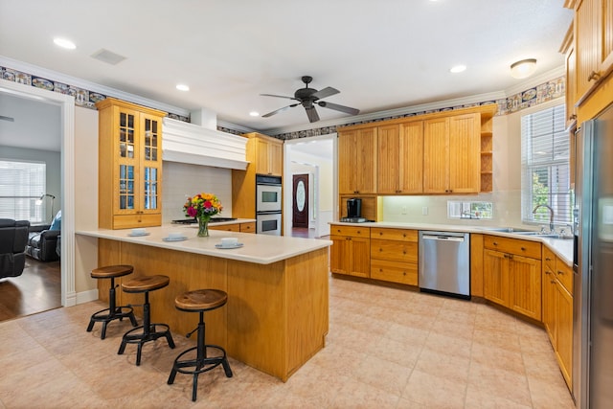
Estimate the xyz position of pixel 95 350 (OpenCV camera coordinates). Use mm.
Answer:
(-1729, 1192, 2443)

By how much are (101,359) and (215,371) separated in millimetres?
943

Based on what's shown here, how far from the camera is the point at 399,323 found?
9.82 ft

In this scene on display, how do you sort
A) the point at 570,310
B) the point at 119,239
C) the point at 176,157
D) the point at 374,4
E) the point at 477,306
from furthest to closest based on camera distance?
1. the point at 176,157
2. the point at 477,306
3. the point at 119,239
4. the point at 374,4
5. the point at 570,310

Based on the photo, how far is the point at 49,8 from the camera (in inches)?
86.6

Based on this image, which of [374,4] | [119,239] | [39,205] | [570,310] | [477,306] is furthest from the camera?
[39,205]

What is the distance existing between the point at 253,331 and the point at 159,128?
3.04 m

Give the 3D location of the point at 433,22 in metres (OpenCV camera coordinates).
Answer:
(1.01, -1.45, 2.38)

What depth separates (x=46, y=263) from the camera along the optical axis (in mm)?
5645

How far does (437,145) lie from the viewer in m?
4.07

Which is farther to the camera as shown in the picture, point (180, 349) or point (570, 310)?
point (180, 349)

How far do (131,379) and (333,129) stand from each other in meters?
4.43

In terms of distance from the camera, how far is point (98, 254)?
3682 millimetres

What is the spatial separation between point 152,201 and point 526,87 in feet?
16.0

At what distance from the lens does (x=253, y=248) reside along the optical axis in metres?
2.20

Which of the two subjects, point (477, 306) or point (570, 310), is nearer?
point (570, 310)

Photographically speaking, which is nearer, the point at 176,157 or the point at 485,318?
the point at 485,318

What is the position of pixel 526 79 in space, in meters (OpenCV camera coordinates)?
(2.60, -1.47, 3.53)

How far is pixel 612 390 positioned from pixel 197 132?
15.6 feet

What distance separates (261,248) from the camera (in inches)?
86.7

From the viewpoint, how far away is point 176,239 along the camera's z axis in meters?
2.62

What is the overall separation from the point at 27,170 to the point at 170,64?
23.0 feet

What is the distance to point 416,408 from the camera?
1.77 meters
